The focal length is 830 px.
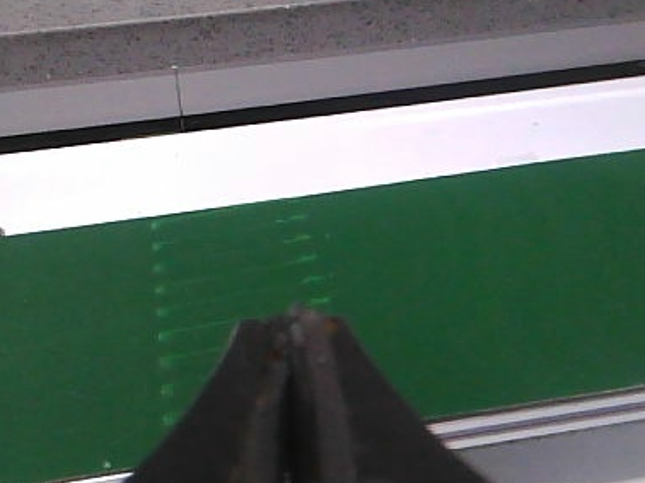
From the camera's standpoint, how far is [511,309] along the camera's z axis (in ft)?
1.282

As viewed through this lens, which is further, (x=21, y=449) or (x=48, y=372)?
(x=48, y=372)

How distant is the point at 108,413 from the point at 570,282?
0.218 meters

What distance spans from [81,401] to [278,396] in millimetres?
279

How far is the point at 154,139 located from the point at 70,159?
0.061 meters

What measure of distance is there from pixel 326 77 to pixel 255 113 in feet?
0.197

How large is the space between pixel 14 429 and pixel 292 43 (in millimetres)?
330

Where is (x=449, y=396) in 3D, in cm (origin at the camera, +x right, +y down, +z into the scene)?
(5.3, 6.4, 35.7)

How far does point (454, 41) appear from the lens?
602 millimetres

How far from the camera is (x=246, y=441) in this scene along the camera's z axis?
0.083 meters

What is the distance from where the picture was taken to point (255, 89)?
1.981ft

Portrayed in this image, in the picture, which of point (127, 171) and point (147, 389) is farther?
point (127, 171)

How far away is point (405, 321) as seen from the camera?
1.267 feet

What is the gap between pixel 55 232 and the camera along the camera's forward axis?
0.429 metres

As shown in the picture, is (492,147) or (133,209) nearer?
(133,209)

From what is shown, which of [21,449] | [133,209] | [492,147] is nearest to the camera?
[21,449]

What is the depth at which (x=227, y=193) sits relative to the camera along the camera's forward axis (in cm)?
55.7

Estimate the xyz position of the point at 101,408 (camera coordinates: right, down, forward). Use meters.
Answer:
(-0.093, 0.070, 0.353)

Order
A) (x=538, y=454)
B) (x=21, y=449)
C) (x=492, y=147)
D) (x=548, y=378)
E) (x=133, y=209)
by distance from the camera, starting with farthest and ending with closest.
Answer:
(x=492, y=147), (x=133, y=209), (x=538, y=454), (x=548, y=378), (x=21, y=449)

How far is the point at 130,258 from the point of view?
417 millimetres

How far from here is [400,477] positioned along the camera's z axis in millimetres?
76

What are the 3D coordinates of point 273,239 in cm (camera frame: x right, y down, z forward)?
(-2.5, -0.1, 42.6)
